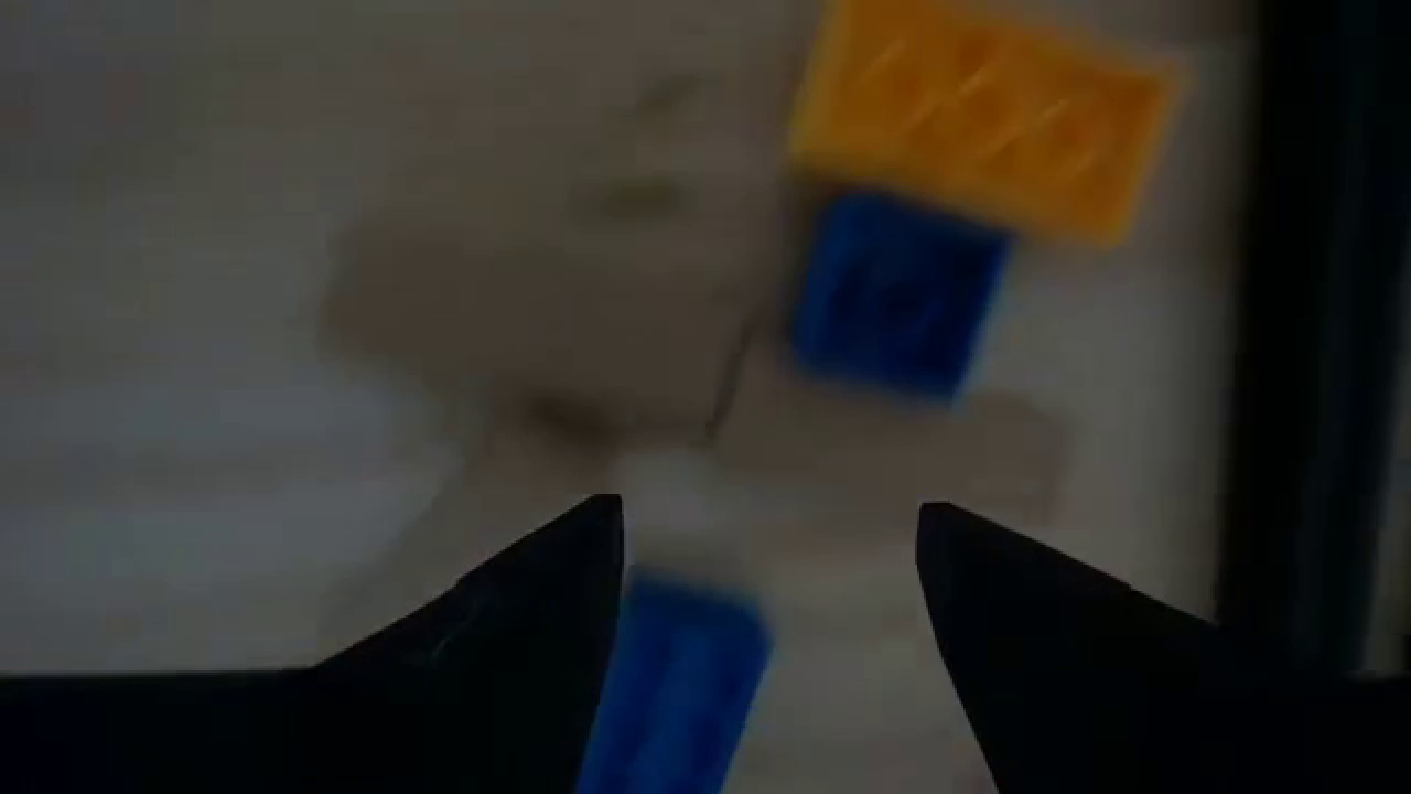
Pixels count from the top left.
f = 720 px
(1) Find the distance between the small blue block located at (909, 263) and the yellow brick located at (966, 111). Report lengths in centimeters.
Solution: Approximately 2.8 cm.
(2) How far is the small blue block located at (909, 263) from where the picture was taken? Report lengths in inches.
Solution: Approximately 5.3 in.
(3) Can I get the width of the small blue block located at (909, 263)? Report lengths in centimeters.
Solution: Approximately 3.5 cm.
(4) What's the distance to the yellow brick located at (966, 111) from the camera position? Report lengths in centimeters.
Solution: Approximately 12.8 cm.
